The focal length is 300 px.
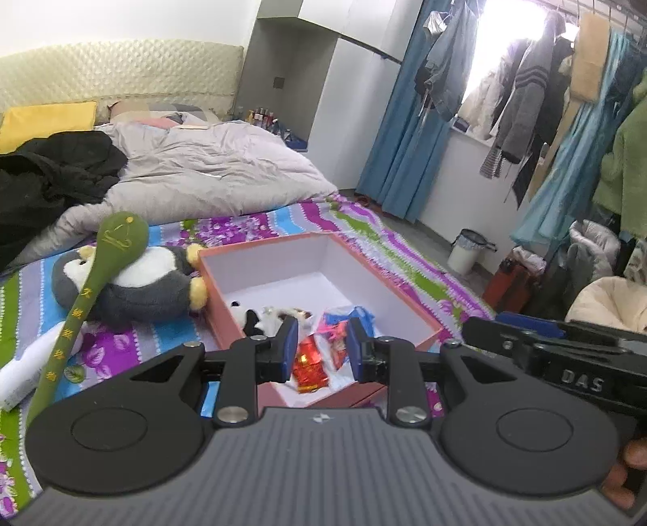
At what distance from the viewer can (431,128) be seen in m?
2.112

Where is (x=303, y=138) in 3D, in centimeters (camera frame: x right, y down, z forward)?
(-14.0, -84.0, 208.6)

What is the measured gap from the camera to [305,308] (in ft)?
2.083

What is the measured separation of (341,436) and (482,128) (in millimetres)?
1783

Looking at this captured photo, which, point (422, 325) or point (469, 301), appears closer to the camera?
point (422, 325)

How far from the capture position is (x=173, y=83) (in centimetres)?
153.9

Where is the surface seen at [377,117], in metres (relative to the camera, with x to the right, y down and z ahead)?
(0.462, -1.164, 2.350)

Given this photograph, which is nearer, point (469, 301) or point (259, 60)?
point (469, 301)

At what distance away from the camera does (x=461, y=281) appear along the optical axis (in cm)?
210.0

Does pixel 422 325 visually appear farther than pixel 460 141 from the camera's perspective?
No

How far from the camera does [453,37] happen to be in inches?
44.55

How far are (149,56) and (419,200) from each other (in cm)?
232.2

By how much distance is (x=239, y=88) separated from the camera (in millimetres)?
1883

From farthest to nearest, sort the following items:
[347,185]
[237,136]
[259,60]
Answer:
1. [347,185]
2. [259,60]
3. [237,136]

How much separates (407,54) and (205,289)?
2501 mm

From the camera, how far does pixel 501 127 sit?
1054mm

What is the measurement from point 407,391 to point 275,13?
213.5cm

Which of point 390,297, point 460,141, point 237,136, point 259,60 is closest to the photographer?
point 390,297

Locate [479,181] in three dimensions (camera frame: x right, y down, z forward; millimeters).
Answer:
(1240, -583, 2118)

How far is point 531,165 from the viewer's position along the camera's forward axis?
1.145 meters

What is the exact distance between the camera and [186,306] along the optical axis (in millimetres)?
468

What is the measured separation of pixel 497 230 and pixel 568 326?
229.5 centimetres

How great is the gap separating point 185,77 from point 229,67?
33.2cm
